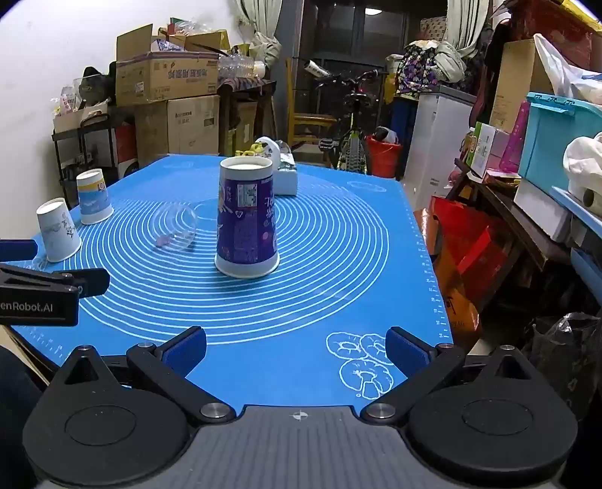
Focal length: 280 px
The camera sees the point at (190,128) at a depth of 114 cm.
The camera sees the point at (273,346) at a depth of 24 cm.
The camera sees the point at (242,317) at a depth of 27 cm.
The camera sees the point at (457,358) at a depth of 7 cm.
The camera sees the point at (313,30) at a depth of 218 cm.
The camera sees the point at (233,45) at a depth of 164 cm.
